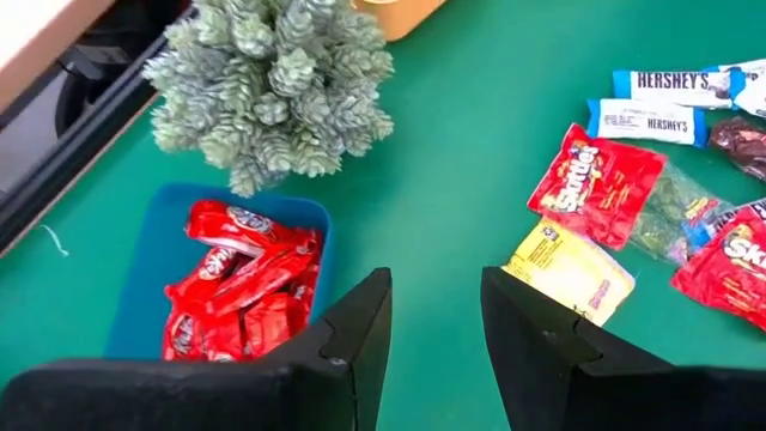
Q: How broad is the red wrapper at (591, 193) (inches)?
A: Approx. 2.8 in
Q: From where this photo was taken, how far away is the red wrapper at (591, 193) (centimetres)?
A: Approx. 29.1 cm
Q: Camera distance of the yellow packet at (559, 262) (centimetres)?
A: Approx. 28.4 cm
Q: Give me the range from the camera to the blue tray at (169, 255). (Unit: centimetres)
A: Approx. 27.2 cm
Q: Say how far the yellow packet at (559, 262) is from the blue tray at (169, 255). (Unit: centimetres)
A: Approx. 28.1 cm
